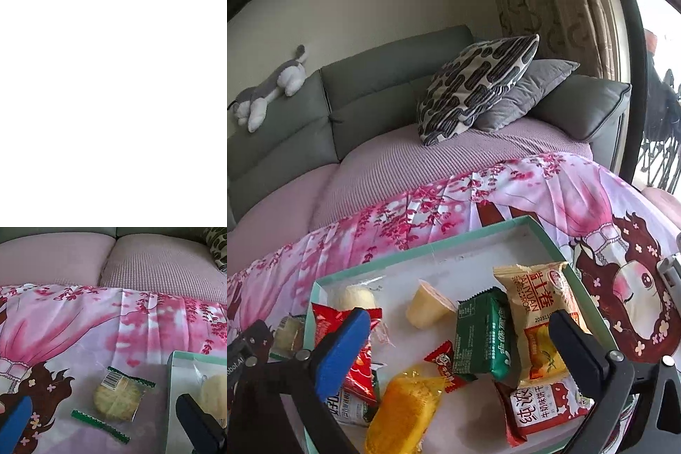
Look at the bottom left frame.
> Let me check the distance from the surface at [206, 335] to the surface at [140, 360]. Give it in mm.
roughly 128 mm
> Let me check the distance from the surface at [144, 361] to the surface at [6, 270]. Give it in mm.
roughly 507 mm
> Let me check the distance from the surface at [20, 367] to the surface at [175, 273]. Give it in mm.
roughly 408 mm
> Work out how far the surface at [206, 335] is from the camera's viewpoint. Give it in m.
roughly 0.261 m
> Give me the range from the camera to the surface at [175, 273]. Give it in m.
roughly 0.407 m
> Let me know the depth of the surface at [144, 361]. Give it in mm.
roughly 227 mm
